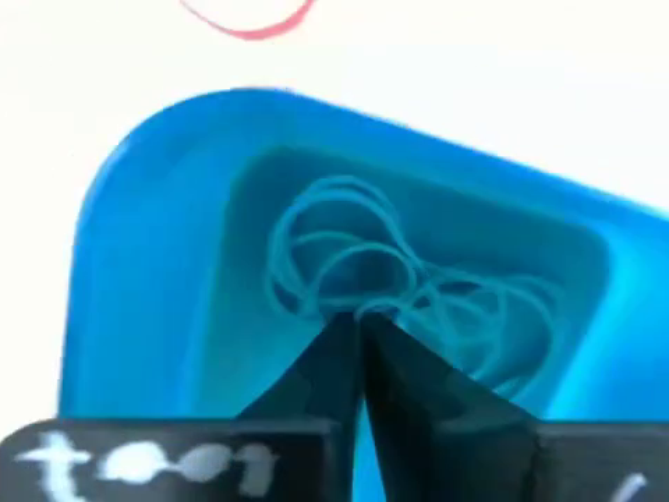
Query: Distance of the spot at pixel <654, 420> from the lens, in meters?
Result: 0.129 meters
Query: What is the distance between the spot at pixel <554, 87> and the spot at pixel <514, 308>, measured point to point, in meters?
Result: 0.056 meters
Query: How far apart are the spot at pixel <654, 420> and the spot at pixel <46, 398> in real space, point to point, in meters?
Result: 0.170 meters
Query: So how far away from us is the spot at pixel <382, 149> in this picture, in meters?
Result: 0.108 meters
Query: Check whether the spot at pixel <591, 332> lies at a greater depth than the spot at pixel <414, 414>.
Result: Yes
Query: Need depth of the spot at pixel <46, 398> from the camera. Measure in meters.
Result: 0.120 meters
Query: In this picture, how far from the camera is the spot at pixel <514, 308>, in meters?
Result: 0.123 meters
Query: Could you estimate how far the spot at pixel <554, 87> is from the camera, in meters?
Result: 0.108 meters
